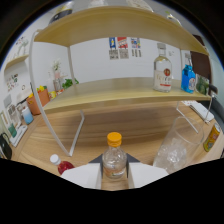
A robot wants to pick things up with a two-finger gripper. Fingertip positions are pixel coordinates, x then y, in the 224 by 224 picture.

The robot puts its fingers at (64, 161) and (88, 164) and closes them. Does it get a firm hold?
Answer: No

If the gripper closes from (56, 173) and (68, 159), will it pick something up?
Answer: Yes

